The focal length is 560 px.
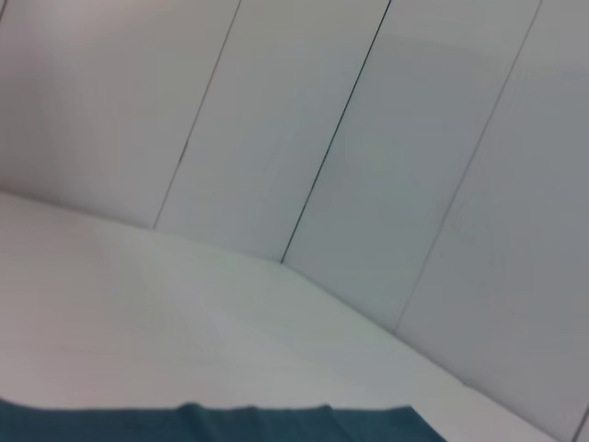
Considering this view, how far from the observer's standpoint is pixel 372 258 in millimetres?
1281

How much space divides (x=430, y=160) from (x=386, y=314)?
13.75 inches

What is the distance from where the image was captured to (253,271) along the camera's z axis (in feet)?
4.092

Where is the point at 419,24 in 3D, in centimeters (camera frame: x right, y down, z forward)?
(31.0, -47.6, 134.0)

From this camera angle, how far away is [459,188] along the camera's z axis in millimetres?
1164

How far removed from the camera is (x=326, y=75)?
4.488 feet

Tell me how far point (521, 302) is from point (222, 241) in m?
0.672

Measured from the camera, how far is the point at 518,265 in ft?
3.407

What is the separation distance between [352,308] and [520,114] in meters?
0.542

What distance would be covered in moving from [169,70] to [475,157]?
64.4cm

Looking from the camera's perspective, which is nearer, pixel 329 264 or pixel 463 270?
pixel 463 270

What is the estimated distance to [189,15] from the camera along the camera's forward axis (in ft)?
3.669

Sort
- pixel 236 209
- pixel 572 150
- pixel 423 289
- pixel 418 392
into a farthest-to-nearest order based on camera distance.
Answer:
pixel 236 209 > pixel 423 289 > pixel 572 150 > pixel 418 392

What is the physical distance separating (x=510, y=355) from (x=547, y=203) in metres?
0.285

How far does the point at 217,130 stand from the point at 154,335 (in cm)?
67.9

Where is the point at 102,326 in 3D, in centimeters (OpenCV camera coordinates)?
(-20.3, 11.1, 61.8)

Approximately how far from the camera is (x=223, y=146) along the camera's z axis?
126.2 centimetres

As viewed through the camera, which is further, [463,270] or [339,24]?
[339,24]

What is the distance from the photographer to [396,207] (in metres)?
1.267

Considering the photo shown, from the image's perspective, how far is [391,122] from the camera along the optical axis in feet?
4.377

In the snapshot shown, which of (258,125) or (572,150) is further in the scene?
(258,125)

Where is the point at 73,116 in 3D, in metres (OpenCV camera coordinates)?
(-0.401, -0.202, 1.054)

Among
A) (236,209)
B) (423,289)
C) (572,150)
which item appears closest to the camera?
(572,150)
